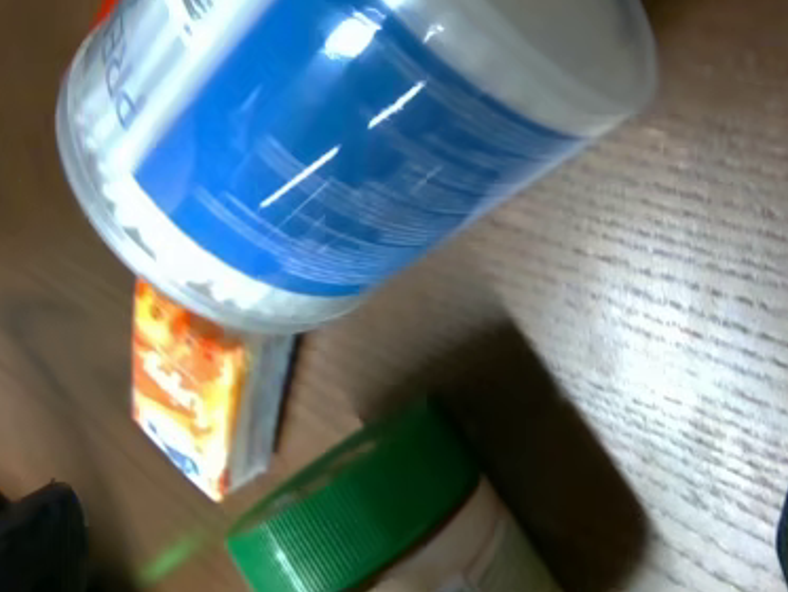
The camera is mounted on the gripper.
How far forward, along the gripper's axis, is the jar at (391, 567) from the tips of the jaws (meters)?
Something like 0.042 m.
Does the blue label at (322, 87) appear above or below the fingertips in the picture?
In the picture, the blue label at (322, 87) is above the fingertips.
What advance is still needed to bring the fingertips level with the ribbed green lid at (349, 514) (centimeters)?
4.8 cm along the approach axis.
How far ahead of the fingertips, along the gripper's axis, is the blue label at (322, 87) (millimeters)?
Estimated 29 mm.
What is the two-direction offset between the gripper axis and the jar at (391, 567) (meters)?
Aligning the claw with the jar at (391, 567) in the gripper's own frame takes 0.007 m to the left and 0.050 m down.
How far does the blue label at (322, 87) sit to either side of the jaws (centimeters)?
Looks like 1.4 cm to the left.
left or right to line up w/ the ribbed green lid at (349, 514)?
Left, that's it.
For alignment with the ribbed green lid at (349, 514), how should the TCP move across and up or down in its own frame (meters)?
It's 0.016 m to the left and 0.039 m down.
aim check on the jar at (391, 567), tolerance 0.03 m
Nope
